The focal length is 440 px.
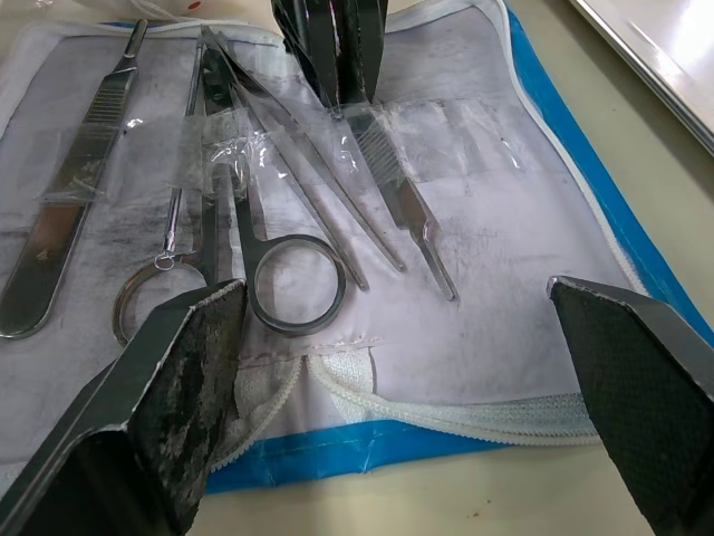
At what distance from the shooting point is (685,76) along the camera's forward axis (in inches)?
5.56

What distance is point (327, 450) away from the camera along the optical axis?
0.257ft

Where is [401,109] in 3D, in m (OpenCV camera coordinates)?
(0.013, -0.044, 0.125)

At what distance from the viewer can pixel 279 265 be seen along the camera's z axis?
0.098 metres

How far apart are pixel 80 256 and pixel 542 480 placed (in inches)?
4.08

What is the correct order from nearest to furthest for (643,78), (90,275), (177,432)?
(177,432), (90,275), (643,78)

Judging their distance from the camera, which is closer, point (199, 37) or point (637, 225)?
point (637, 225)

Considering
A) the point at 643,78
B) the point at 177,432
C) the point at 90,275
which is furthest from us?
the point at 643,78

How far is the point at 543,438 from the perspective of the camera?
7.8cm

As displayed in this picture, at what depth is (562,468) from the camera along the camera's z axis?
0.076m

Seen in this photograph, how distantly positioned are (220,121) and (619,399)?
0.117 m

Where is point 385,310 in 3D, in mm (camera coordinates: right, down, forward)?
(6, 10, 91)

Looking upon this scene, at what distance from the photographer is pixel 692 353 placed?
0.203 ft

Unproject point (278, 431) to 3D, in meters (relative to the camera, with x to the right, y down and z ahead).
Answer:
(-0.014, 0.030, 0.079)

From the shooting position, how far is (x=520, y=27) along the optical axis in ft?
0.500

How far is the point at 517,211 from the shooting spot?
103 mm

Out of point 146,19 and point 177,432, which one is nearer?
point 177,432

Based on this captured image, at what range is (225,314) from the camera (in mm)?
85

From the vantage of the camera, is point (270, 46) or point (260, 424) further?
point (270, 46)

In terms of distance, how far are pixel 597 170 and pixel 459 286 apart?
55 millimetres

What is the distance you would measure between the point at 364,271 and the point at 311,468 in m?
0.041

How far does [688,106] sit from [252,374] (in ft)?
0.490

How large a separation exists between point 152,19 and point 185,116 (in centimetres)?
6.2
